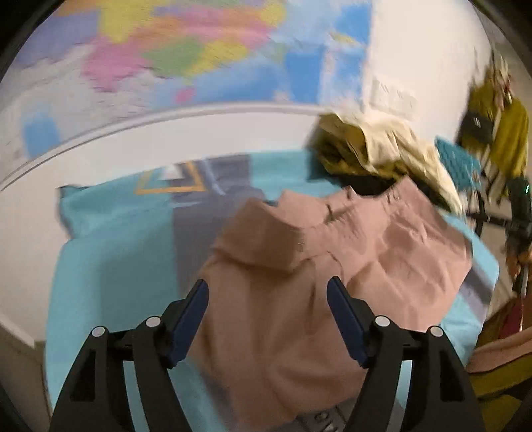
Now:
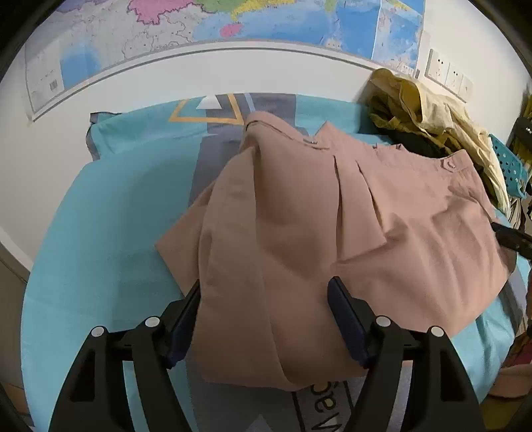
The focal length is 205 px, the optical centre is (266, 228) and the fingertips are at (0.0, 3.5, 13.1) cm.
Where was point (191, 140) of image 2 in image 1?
[161, 211]
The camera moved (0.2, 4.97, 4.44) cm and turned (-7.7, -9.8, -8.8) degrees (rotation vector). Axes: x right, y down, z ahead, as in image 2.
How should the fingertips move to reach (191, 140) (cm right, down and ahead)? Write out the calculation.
In image 1: (161, 211)
Lens distortion: too large to triangulate
Depth: about 28.3 cm
Right of the camera: about -11.7 cm
Down from the camera: about -13.8 cm
From the fingertips = (right, down, depth) - fingertips = (-11.7, -13.8, 28.3) - (0.0, 3.5, 13.1) = (-11.7, -17.3, 15.2) cm
Between the fingers? no
